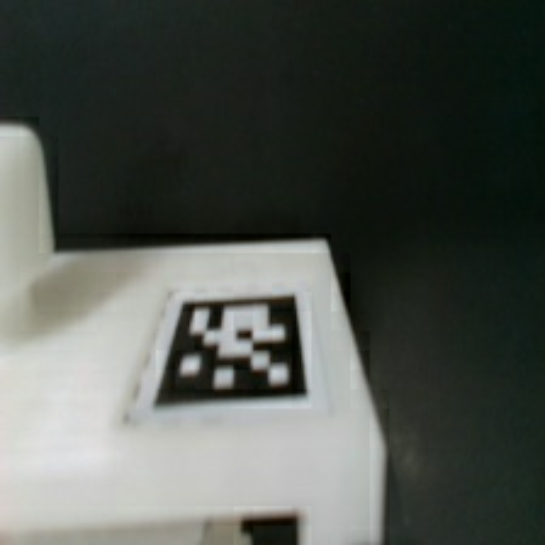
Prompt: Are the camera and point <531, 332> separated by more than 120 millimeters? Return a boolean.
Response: False

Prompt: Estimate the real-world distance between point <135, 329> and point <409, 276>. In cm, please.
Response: I'd say 6.3 centimeters.

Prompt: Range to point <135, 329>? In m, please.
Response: Looks like 0.071 meters.

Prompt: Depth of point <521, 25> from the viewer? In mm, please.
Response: It's 83 millimeters away.

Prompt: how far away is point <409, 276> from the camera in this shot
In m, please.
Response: Point <409, 276> sits about 0.094 meters away.

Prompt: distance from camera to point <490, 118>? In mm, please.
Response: 87 millimeters.

